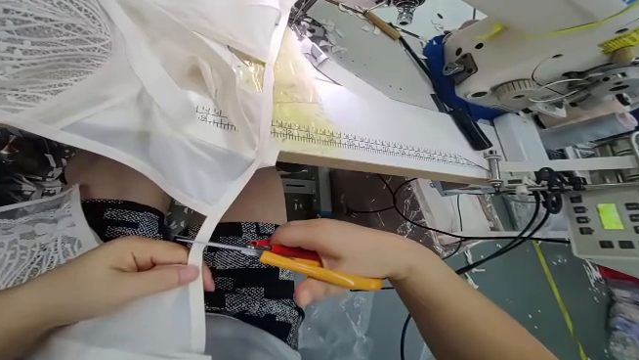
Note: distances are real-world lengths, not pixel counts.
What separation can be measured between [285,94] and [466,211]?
1.016 meters

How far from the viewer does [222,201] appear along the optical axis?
233mm

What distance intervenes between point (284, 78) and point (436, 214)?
892 millimetres

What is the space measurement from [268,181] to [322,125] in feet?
0.667

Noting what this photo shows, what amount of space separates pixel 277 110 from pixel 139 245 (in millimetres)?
186

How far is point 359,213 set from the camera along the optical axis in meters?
1.081

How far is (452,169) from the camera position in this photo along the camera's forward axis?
434 mm

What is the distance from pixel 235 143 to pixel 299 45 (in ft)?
0.573

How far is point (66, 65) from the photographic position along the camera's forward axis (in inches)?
6.62

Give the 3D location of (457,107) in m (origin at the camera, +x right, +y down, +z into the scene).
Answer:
(0.195, -0.140, 0.463)

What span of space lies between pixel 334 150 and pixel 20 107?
25.2 cm

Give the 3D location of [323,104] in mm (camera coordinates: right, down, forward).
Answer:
(3, -108, 326)

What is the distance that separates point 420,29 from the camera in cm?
50.4

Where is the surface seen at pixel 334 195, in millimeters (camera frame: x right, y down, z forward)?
(47, 68, 1159)

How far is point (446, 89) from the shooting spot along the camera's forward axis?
458 millimetres

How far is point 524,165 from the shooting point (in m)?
0.508

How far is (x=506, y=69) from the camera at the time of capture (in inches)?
15.61

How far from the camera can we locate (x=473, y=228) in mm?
1154
